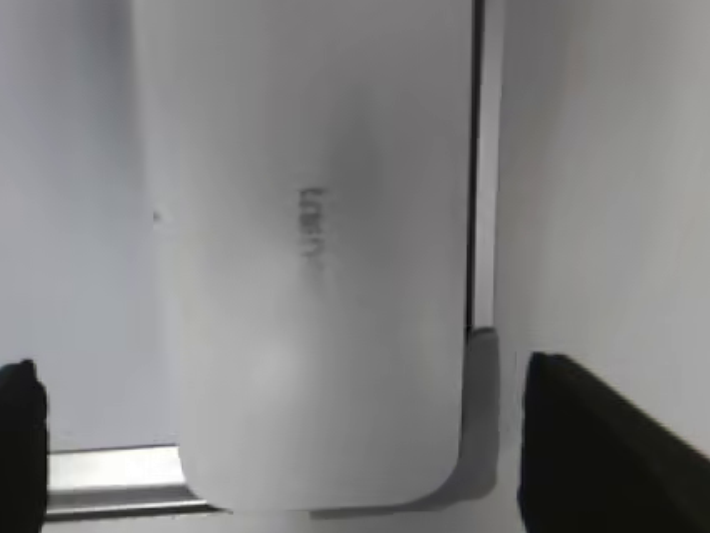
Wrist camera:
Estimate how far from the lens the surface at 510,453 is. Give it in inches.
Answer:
8.8
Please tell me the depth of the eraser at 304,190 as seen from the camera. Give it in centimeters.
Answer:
16.1
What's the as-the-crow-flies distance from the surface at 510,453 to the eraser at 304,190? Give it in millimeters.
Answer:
104
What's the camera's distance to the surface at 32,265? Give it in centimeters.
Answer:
19.2
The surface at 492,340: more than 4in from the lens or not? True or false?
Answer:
True.
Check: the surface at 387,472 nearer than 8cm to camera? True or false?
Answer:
False.
